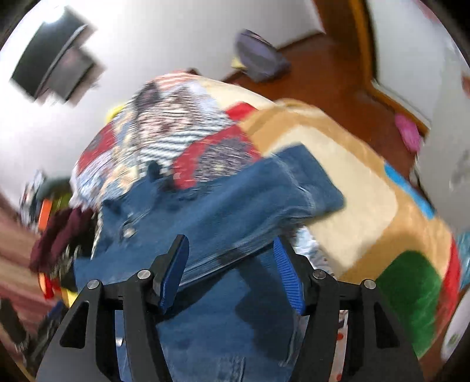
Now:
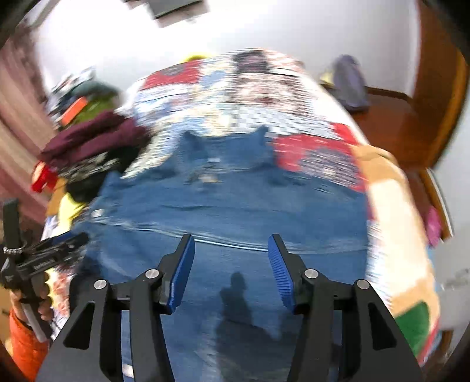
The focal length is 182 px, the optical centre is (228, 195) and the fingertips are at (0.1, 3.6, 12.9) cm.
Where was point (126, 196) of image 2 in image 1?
[88, 274]
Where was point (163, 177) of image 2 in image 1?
[107, 246]
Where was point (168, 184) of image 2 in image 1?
[110, 250]
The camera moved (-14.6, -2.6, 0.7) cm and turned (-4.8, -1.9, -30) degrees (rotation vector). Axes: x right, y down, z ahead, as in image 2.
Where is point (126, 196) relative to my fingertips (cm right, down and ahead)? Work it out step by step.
In image 1: (88, 274)
Lens distortion: too large to triangulate
Depth ≈ 30.2 cm
Right of the camera ≈ -19.2 cm
Down from the camera ≈ 0.3 cm
Offset = (right, down, depth) - fingertips = (-19.2, 0.3, 30.2) - (0.1, 3.6, 12.9) = (-19.3, -3.3, 17.3) cm
Between the fingers? no
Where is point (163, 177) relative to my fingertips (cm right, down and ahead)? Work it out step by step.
In image 1: (107, 246)
Lens distortion: too large to triangulate
Depth ≈ 32.8 cm
Right of the camera ≈ -12.4 cm
Down from the camera ≈ -3.5 cm
Offset = (right, down, depth) - fingertips = (-12.4, -3.5, 32.8) - (0.1, 3.6, 12.9) = (-12.5, -7.1, 19.9) cm
Between the fingers? no
